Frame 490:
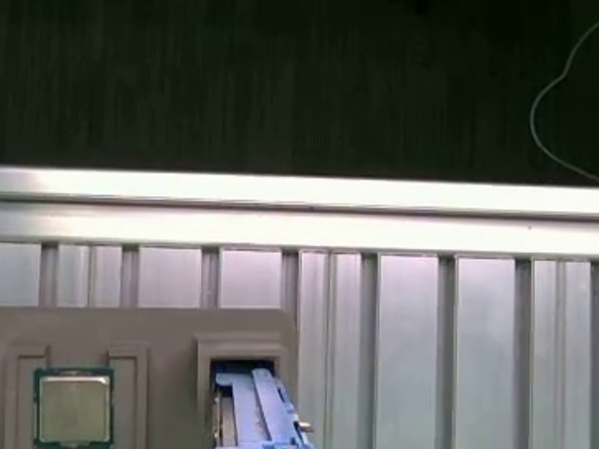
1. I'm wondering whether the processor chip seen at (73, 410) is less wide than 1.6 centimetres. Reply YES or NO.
NO
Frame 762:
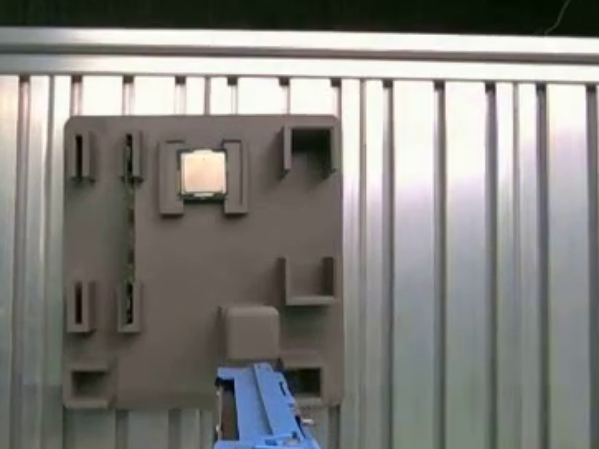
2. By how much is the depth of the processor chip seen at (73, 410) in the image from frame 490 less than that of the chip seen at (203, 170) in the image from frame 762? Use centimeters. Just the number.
17.5
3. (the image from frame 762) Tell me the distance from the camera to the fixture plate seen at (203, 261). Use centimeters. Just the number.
48.1
